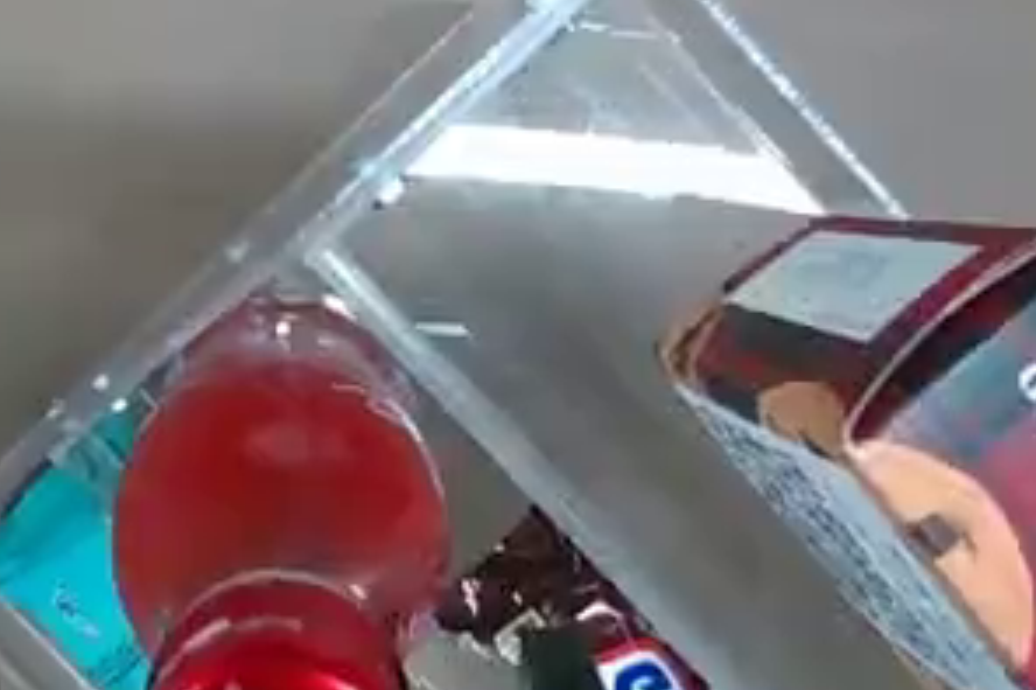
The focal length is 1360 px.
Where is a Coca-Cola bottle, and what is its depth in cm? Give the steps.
Pixel: (278, 520)
Edges: (124, 598), (432, 598)
Size in pixels = 432 - 124 = 308 px
Real size ≈ 4.4 cm
Depth = focal length · real size / size in pixels = 1360 · 4.4 / 308 = 19.4 cm
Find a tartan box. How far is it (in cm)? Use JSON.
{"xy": [971, 408], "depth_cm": 16.0}
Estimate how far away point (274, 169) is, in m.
0.39
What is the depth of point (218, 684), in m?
0.13
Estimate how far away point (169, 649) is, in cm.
14.2
